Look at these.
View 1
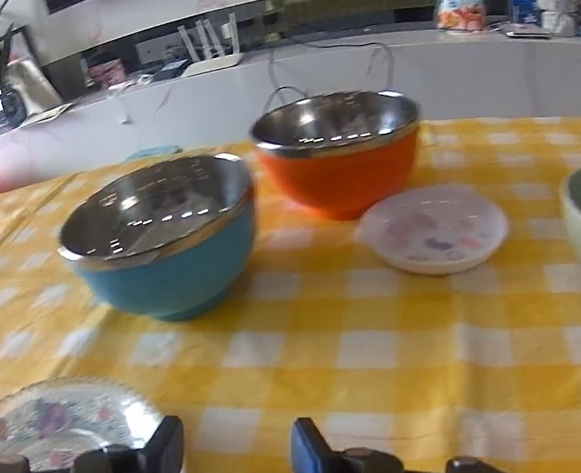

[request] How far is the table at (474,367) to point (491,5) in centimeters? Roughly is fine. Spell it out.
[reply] one hundred seventy-one centimetres
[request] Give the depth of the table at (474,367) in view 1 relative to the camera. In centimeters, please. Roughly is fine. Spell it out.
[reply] twenty-three centimetres
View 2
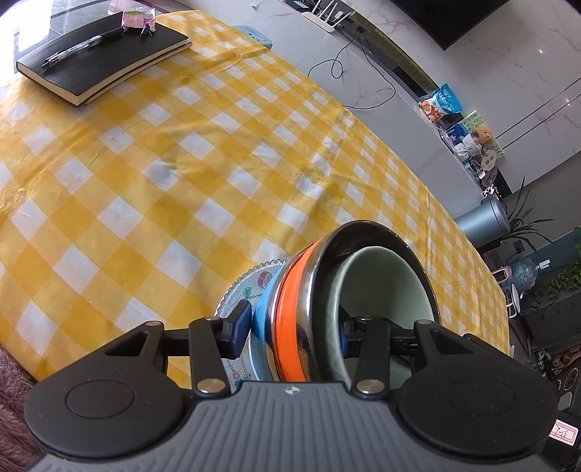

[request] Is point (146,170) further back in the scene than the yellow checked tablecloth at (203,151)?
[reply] no
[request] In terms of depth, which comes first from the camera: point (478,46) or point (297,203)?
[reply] point (297,203)
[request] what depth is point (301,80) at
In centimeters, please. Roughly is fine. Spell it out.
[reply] forty-five centimetres
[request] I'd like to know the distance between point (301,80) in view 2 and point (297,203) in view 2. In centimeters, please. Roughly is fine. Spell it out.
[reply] thirty centimetres
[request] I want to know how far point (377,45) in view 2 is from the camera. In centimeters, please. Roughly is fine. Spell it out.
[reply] one hundred twenty-nine centimetres
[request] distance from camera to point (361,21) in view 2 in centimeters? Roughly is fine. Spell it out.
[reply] one hundred nineteen centimetres
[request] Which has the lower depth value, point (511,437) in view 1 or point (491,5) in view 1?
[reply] point (511,437) in view 1
